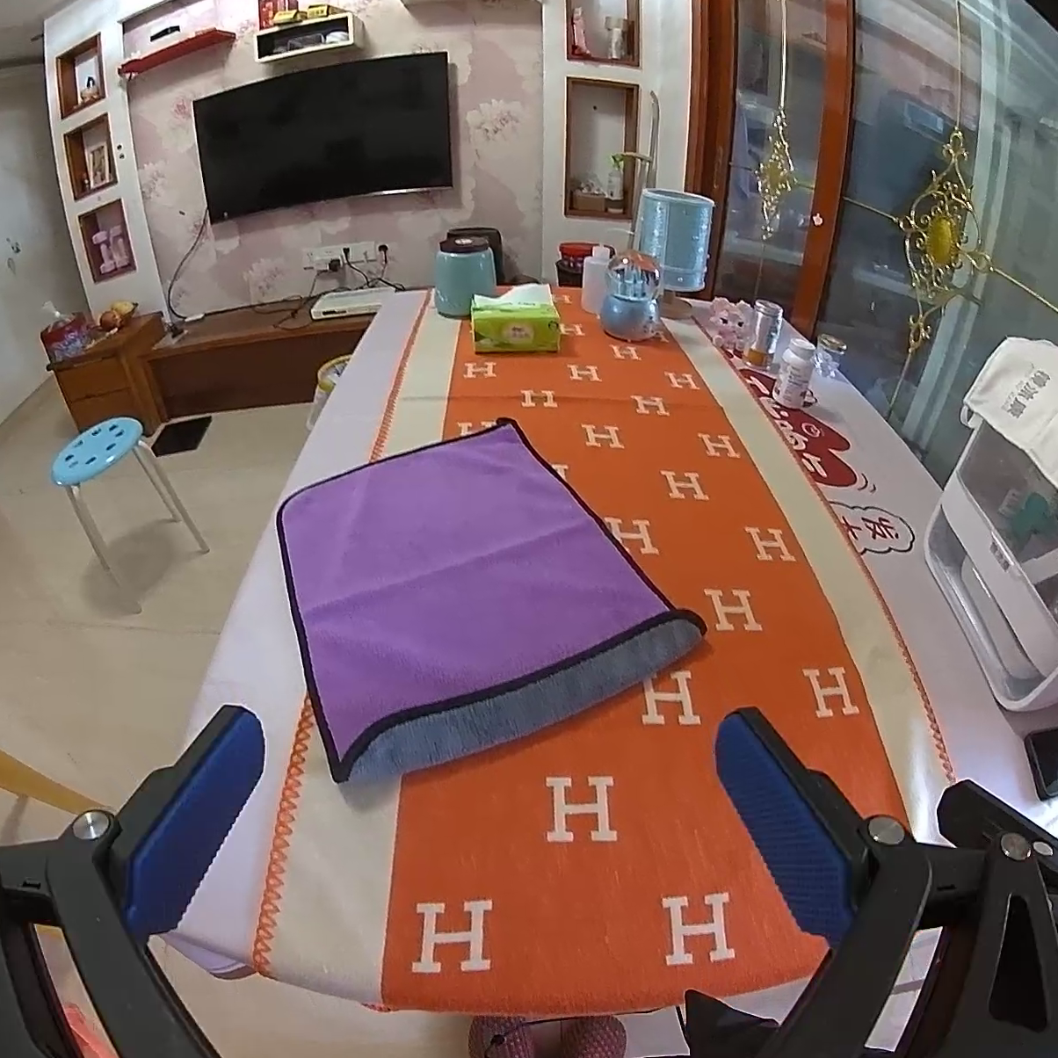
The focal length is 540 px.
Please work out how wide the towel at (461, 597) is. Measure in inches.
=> Best guess: 11.7 in.
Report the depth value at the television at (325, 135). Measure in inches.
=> 64.3 in, roughly.
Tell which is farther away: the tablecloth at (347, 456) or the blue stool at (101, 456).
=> The blue stool is deeper.
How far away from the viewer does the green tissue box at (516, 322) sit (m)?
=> The depth is 0.761 m.
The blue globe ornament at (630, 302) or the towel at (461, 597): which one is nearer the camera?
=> The towel is in front.
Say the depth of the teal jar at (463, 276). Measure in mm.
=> Approximately 857 mm.
